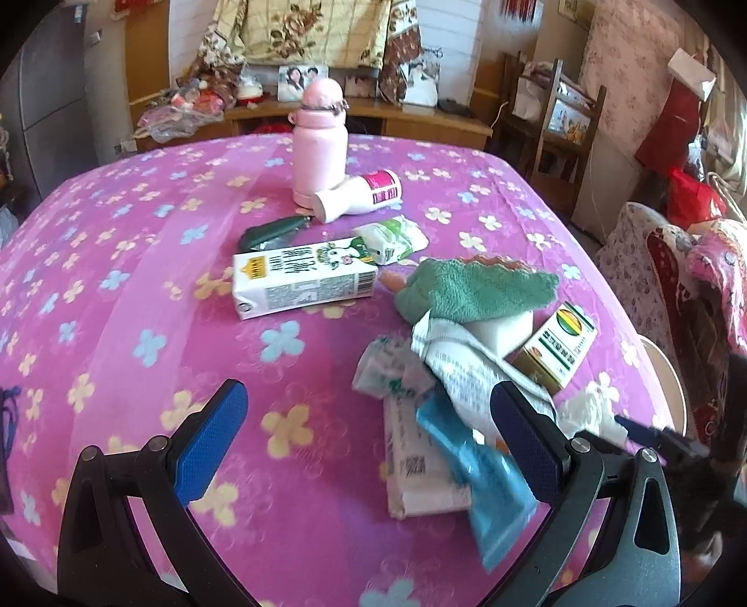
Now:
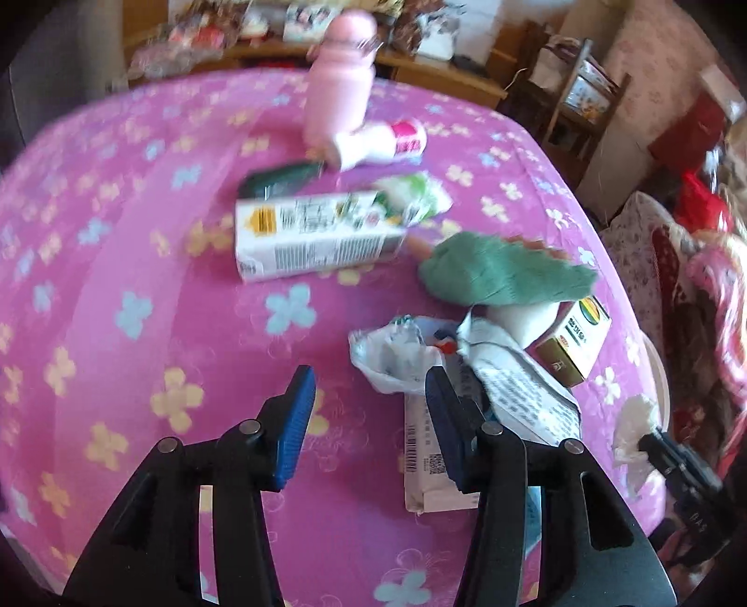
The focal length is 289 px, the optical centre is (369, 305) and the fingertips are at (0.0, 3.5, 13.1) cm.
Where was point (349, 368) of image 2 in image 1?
[332, 387]
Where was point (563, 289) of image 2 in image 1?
[526, 298]
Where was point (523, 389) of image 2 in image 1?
[484, 384]
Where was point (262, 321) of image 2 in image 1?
[257, 351]
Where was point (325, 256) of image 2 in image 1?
[309, 294]
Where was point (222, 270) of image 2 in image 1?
[225, 310]
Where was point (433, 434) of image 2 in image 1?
[409, 439]
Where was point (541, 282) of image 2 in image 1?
[503, 295]
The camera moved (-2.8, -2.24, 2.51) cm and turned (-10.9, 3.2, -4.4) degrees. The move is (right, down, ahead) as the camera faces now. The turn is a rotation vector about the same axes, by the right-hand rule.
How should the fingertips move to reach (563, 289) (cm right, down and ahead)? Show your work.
Same point in image 1: (526, 298)
Lens distortion: too large to triangulate
Depth ≈ 16.8 cm
Right of the camera ≈ 13.5 cm
Down from the camera ≈ -1.1 cm
Offset = (right, down, depth) - fingertips = (13.5, -1.1, 16.8) - (0.0, 3.5, 13.1) = (13.5, -4.6, 3.7) cm
Between the fingers? no
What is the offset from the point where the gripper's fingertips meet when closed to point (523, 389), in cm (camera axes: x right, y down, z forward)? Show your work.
Same point in image 1: (484, 384)
Lens distortion: too large to triangulate
Depth ≈ 13.7 cm
Right of the camera ≈ 8.4 cm
Down from the camera ≈ 4.6 cm
Offset = (right, down, depth) - fingertips = (8.4, 4.6, 13.7) - (0.0, 3.5, 13.1) = (8.4, 1.1, 0.6) cm
Between the fingers? no
